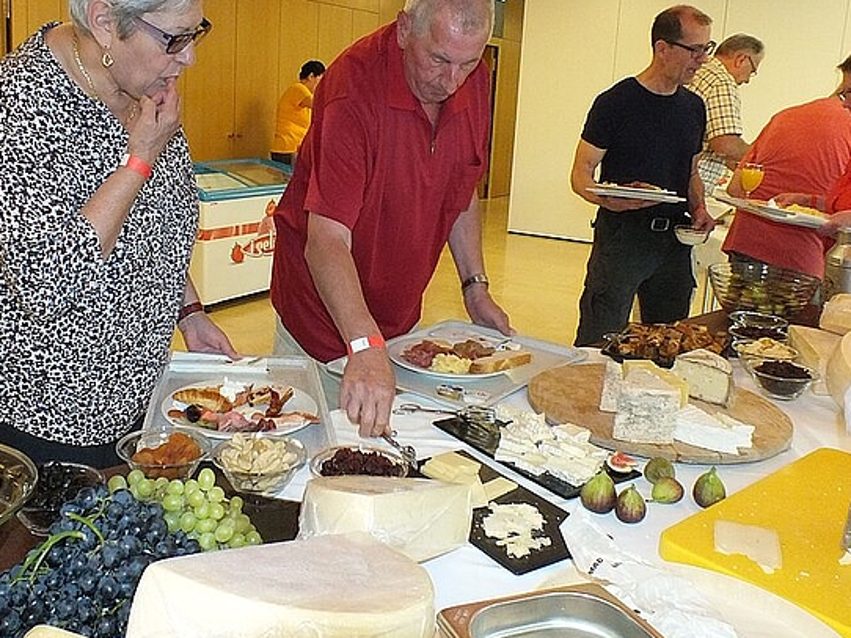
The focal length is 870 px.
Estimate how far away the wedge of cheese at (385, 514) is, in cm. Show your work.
Edges: (301, 502), (470, 527)
Physical size ≈ 20.3 cm
Apparent size = √((470 - 301)² + (527 - 502)²) = 171 px
Distance = focal length × physical size / apparent size = 870 × 20.3 / 171 = 103.3 cm
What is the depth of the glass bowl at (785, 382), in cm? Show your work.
Edges: (752, 365), (807, 388)
Physical size ≈ 12.9 cm
Apparent size = √((807 - 752)² + (388 - 365)²) = 60 px
Distance = focal length × physical size / apparent size = 870 × 12.9 / 60 = 187.1 cm
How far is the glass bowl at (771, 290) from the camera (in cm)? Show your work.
Edges: (708, 277), (818, 289)
Physical size ≈ 33.9 cm
Apparent size = √((818 - 708)² + (289 - 277)²) = 111 px
Distance = focal length × physical size / apparent size = 870 × 33.9 / 111 = 265.7 cm
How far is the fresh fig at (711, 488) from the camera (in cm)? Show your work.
Edges: (700, 475), (715, 504)
Physical size ≈ 5.2 cm
Apparent size = √((715 - 700)² + (504 - 475)²) = 33 px
Distance = focal length × physical size / apparent size = 870 × 5.2 / 33 = 137.1 cm
